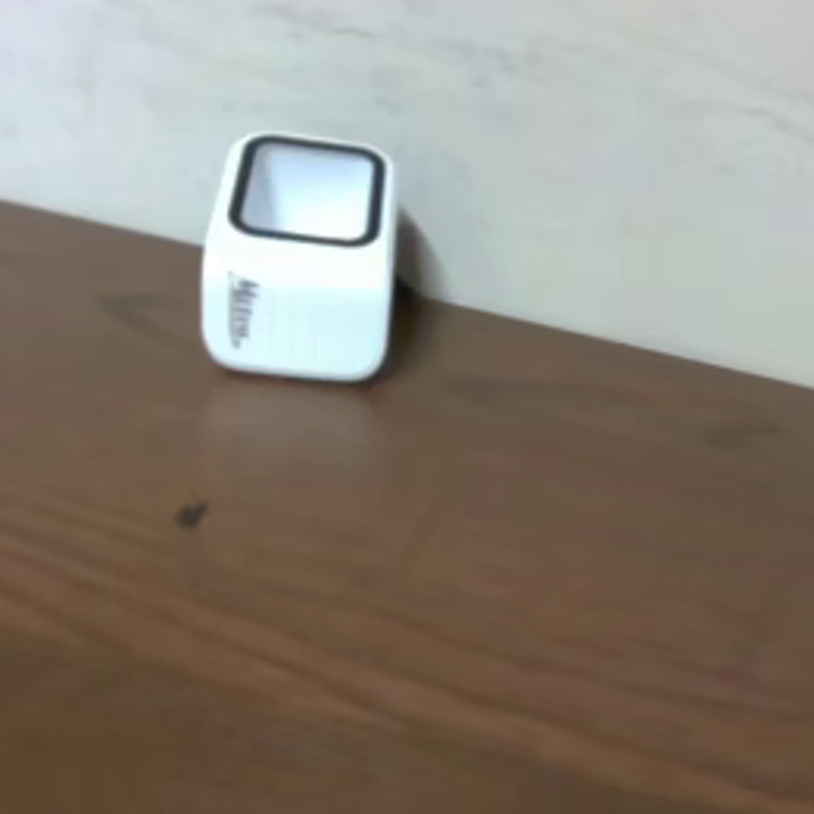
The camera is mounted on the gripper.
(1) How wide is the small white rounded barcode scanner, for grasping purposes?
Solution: Close to 8.3 centimetres.
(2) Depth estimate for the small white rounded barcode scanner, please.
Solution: Roughly 49.4 centimetres from the viewpoint.
